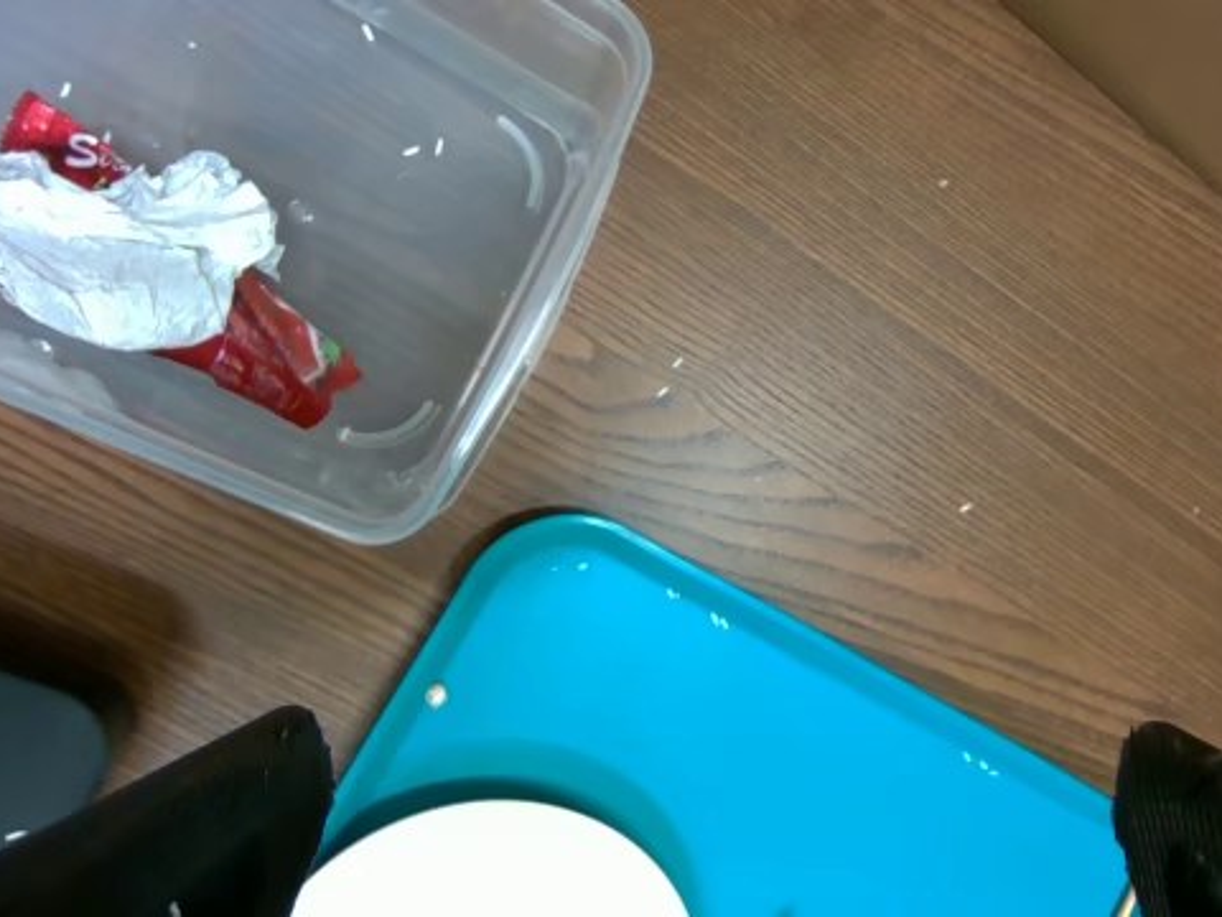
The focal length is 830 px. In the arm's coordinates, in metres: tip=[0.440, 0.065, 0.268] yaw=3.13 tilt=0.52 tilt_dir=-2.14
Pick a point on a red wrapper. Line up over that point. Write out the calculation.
Red wrapper: pixel (273, 360)
Where the gripper would land: (542, 528)
Error right in the image ≈ -0.098 m
Error up in the image ≈ 0.065 m
Image right, in the arm's axes = (cos(yaw), sin(yaw)) = (cos(3.13), sin(3.13)) = (-1.000, 0.012)
Image up, in the arm's axes = (-sin(yaw), cos(yaw)) = (-0.012, -1.000)
Move = error right × image right + error up × image up = -0.098 × (-1.000, 0.012) + 0.065 × (-0.012, -1.000) = (0.097, -0.066) m
Target = tip + move = (0.440, 0.065) + (0.097, -0.066) = (0.537, -0.001) m
Length of the move = √(0.097² + (-0.066)²) = 0.117 m
Already lined up (within 0.02 m)? 0.117 ≥ 0.02, so no
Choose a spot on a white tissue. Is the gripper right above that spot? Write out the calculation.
White tissue: pixel (115, 258)
Where the gripper would land: (542, 528)
Error right in the image ≈ -0.140 m
Error up in the image ≈ 0.094 m
Image right, in the arm's axes = (cos(yaw), sin(yaw)) = (cos(3.13), sin(3.13)) = (-1.000, 0.012)
Image up, in the arm's axes = (-sin(yaw), cos(yaw)) = (-0.012, -1.000)
Move = error right × image right + error up × image up = -0.140 × (-1.000, 0.012) + 0.094 × (-0.012, -1.000) = (0.139, -0.096) m
Target = tip + move = (0.440, 0.065) + (0.139, -0.096) = (0.579, -0.031) m
Length of the move = √(0.139² + (-0.096)²) = 0.169 m
Lined up (within 0.02 m)? 0.169 ≥ 0.02, so no
